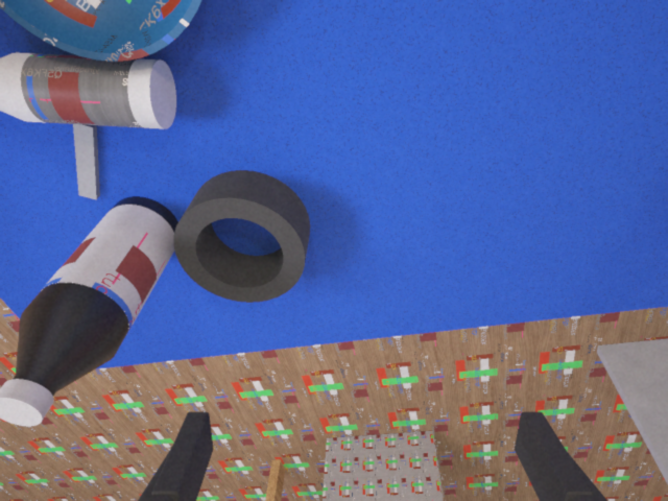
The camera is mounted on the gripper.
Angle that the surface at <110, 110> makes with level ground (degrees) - 11°
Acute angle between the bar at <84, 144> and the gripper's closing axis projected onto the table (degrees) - 74°
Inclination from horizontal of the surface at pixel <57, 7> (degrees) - 49°
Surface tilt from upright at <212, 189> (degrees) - 0°
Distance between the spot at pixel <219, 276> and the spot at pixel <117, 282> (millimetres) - 94 millimeters
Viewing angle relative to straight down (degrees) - 37°
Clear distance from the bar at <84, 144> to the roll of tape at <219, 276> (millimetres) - 83 millimeters
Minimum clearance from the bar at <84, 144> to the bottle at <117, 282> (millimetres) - 14 millimeters
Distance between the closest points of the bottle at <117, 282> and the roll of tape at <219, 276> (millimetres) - 13 millimeters
